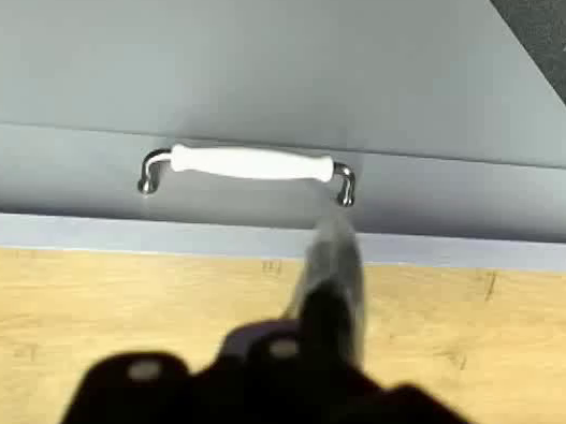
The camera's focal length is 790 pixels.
- How far is the point at (387, 409) away from the point at (129, 224)?
(a) 17.8 centimetres
(b) 36.5 centimetres
- b
- Tell me the distance from the viewpoint to the point at (28, 78).
(a) 99.8 centimetres
(b) 58.6 centimetres
- b
- the depth at the point at (424, 228)?
(a) 51.9 centimetres
(b) 110.2 centimetres
(c) 24.5 centimetres
(d) 11.5 centimetres
- a
- Range to the point at (230, 89)?
(a) 106.4 centimetres
(b) 61.8 centimetres
- b
